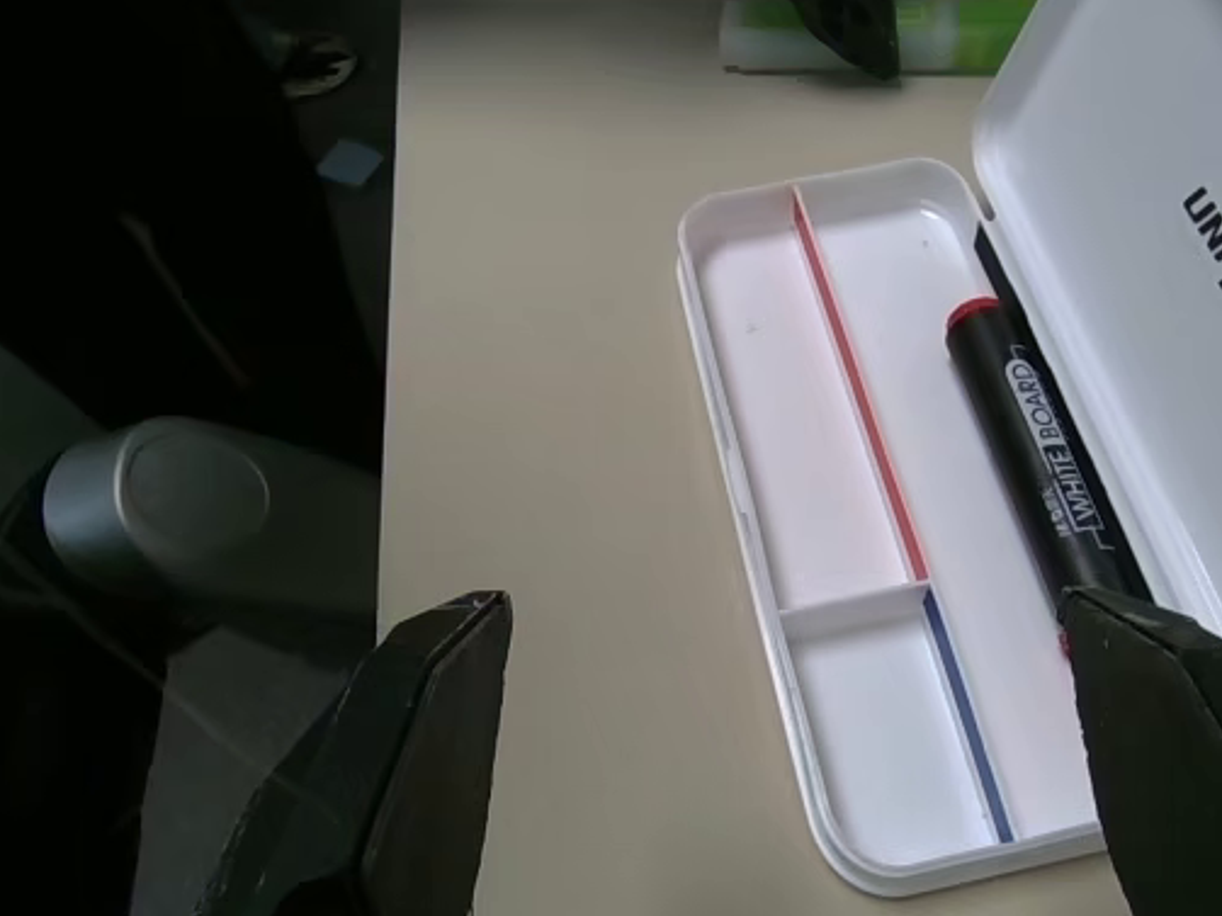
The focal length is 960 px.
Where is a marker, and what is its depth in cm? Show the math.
Position in the image: (1079, 547)
Opposite edges: (1001, 473), (1080, 441)
Size in the image = √((1080 - 1001)² + (473 - 441)²) = 85 px
True size ≈ 1.9 cm
Distance = focal length · true size / size in the image = 960 · 1.9 / 85 = 21.5 cm
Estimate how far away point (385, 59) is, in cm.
151.0
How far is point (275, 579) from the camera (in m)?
0.424
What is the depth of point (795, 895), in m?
0.201
